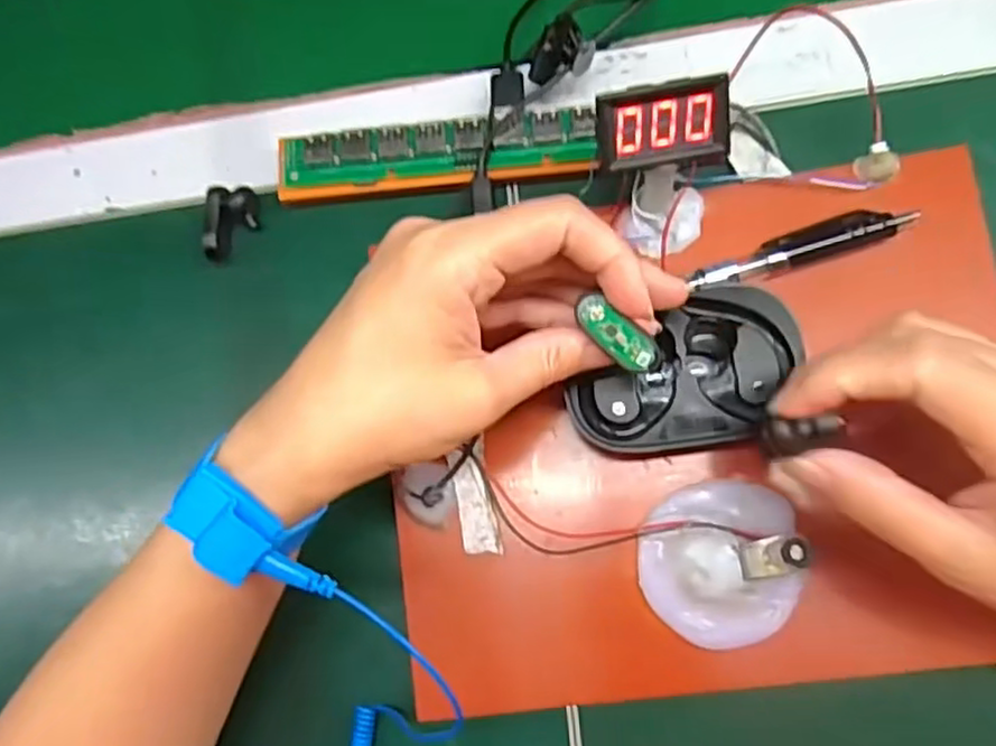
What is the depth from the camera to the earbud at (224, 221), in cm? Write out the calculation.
Edge pixels: (219, 186), (219, 262)
Actual size parallel to the image plane ≈ 3.5 cm
Size in pixels = 262 - 186 = 76 px
Focal length ≈ 760 px
Distance from the camera = focal length * actual size / size in pixels = 760 * 3.5 / 76 = 35.0 cm
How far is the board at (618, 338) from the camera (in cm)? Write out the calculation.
Edge pixels: (577, 303), (657, 369)
Actual size parallel to the image plane ≈ 3.5 cm
Size in pixels = sqrt((657 - 577)^2 + (369 - 303)^2) = 104 px
Distance from the camera = focal length * actual size / size in pixels = 760 * 3.5 / 104 = 25.6 cm
